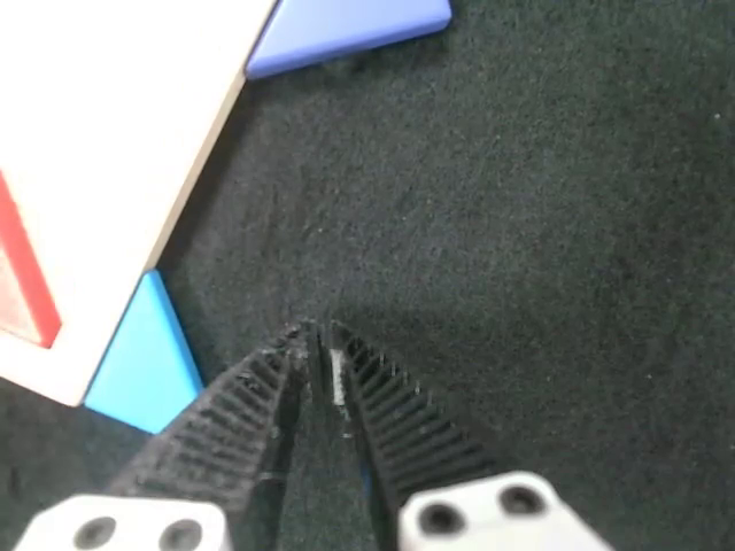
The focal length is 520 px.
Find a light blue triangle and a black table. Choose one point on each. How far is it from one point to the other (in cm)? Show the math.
Light blue triangle: pixel (139, 357), depth ≈ 12.2 cm
Black table: pixel (551, 172), depth ≈ 13.3 cm
Offset in the image plane ≈ 11.0 cm
Depth offset = 13.3 − 12.2 = 1.1 cm
Straight-line distance = √(offset in the image plane² + depth offset²) = √(11.0² + 1.1²) = 11.1 cm
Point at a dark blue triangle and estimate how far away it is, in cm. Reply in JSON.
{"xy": [346, 28], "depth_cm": 11.6}
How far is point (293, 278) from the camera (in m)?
0.131
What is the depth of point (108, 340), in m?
0.121
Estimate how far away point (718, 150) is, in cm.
13.5
